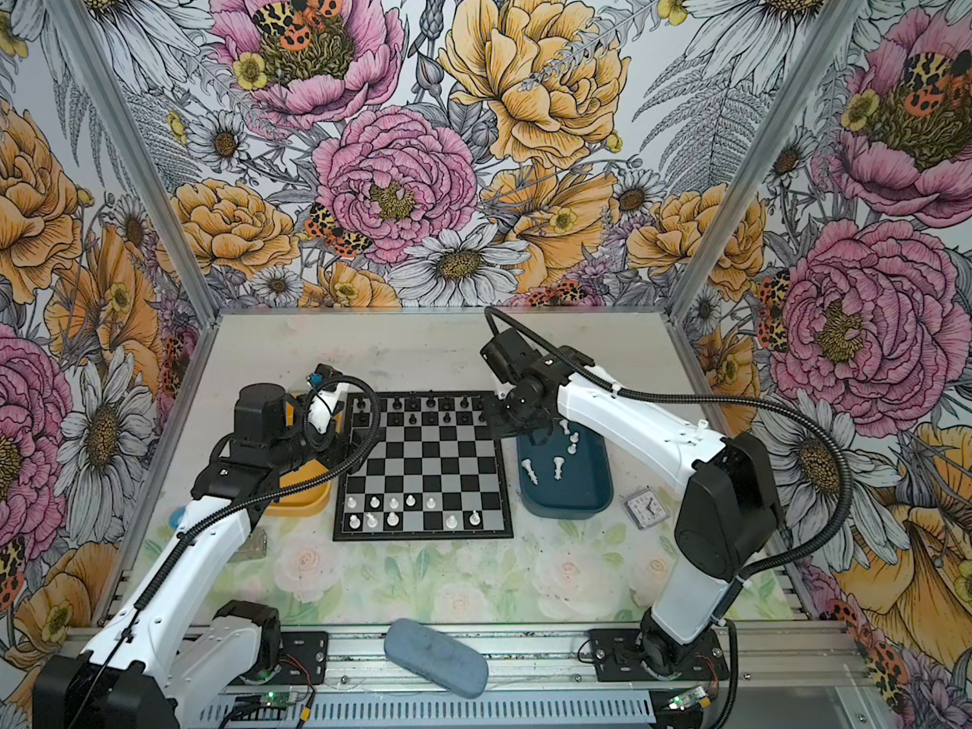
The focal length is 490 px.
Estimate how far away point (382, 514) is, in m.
0.883
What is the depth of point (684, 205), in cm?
105.6
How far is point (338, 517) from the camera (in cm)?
87.9
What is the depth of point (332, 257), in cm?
115.8
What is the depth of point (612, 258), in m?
1.164
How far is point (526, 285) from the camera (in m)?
1.227
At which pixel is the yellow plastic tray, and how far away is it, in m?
(309, 502), 0.855 m
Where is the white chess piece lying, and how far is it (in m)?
(526, 461), 0.953 m
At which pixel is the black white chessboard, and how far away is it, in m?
(436, 471), 0.940 m
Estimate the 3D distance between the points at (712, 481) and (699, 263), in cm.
84.4
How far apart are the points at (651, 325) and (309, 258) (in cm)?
85.6
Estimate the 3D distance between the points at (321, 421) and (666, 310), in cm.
97.7
